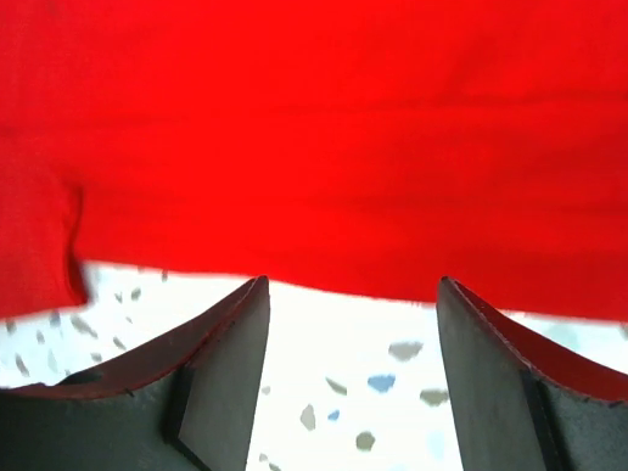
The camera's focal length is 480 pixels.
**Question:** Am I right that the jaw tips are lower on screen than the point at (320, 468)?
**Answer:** no

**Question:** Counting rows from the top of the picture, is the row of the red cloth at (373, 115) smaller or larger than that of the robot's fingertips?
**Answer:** smaller

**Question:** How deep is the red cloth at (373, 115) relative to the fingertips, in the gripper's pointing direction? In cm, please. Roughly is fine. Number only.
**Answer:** 13

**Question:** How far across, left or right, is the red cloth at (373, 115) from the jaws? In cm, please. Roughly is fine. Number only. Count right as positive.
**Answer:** 1

